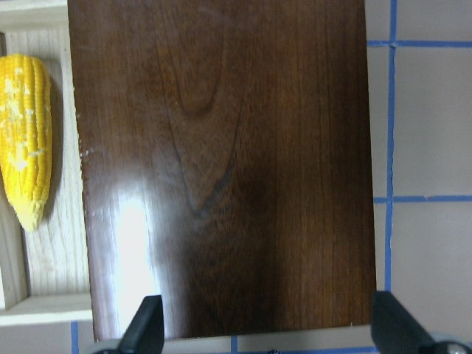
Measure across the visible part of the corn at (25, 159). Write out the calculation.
Actual size ≈ 17.8 cm
Opposite edges: (25, 56), (25, 229)
Apparent size = 229 - 56 = 173 px
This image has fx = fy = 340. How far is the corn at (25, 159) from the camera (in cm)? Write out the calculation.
Depth = focal length × actual size / apparent size = 340 × 17.8 / 173 = 35.0 cm
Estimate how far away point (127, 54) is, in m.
0.294
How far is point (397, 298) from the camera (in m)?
0.534
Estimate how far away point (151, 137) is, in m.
0.299
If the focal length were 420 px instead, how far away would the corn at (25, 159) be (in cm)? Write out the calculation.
Depth = focal length × actual size / apparent size = 420 × 17.8 / 173 = 43.2 cm
